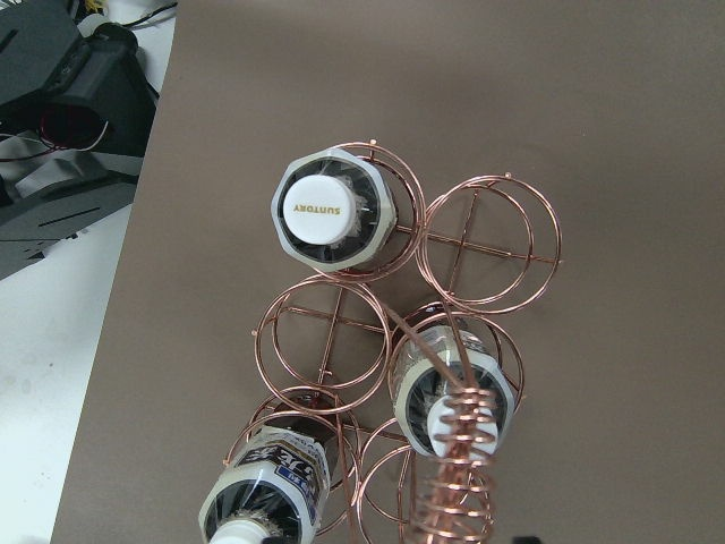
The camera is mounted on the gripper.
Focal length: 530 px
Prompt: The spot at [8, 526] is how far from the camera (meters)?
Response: Approximately 0.543 meters.

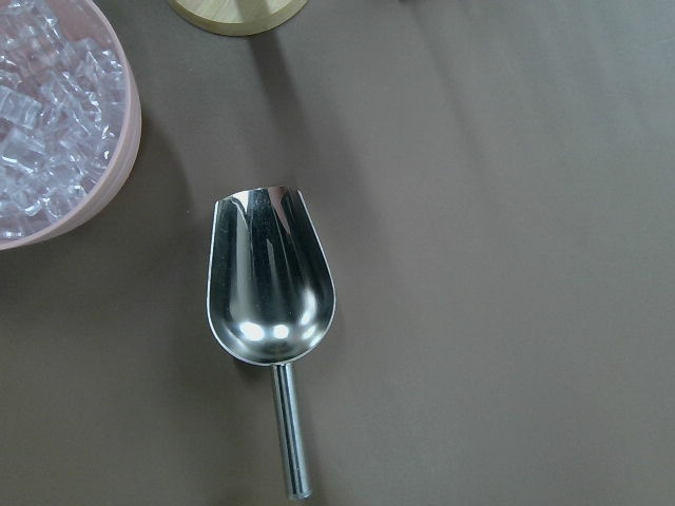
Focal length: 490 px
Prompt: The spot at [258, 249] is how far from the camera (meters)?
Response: Approximately 0.386 meters.

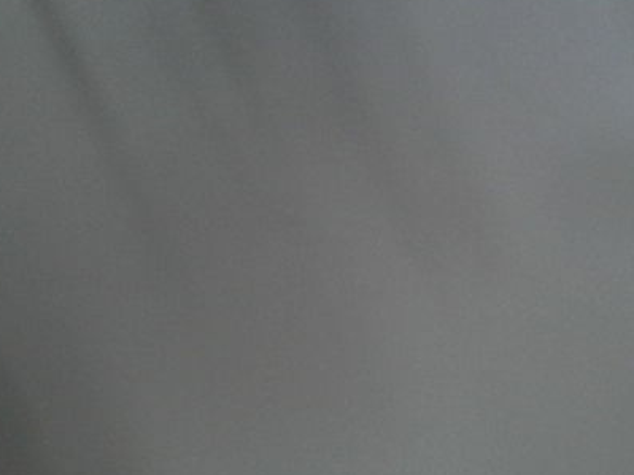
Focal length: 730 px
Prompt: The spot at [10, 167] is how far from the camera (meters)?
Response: Approximately 0.364 meters.

